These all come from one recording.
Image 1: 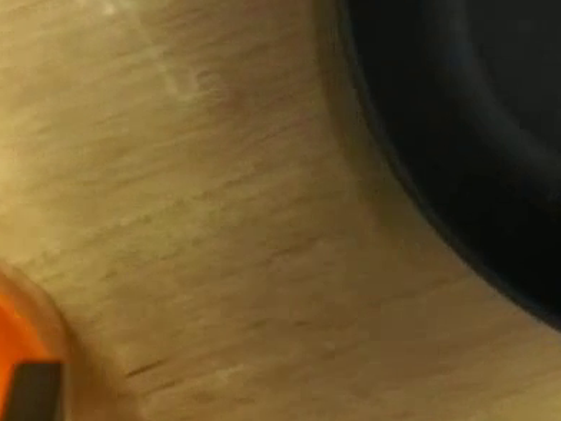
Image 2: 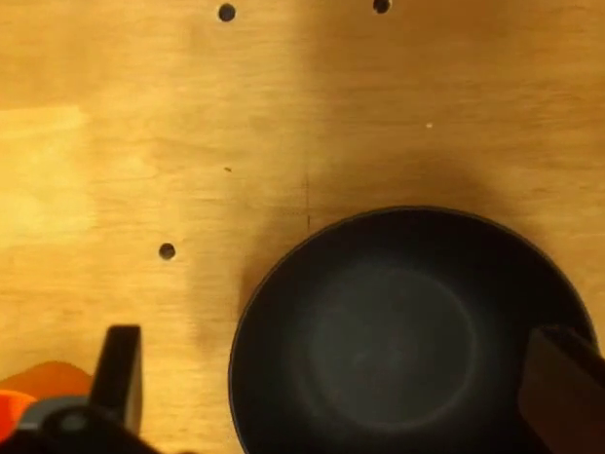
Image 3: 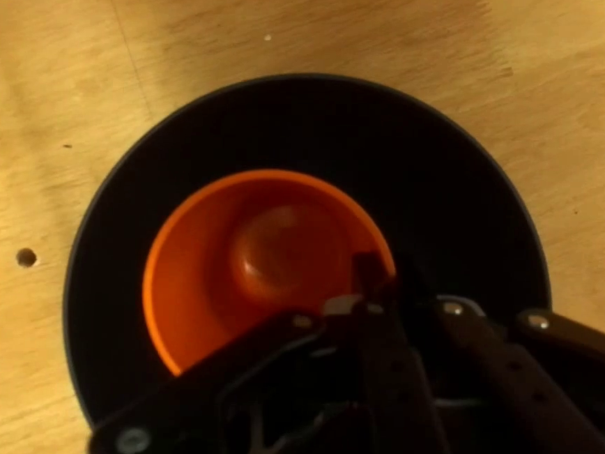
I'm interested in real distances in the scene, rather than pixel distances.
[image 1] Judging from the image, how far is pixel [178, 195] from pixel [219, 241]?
16 mm
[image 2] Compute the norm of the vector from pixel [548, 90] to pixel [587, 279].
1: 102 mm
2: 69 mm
1
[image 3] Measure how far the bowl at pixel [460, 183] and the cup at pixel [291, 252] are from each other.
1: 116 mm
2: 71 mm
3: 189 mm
2
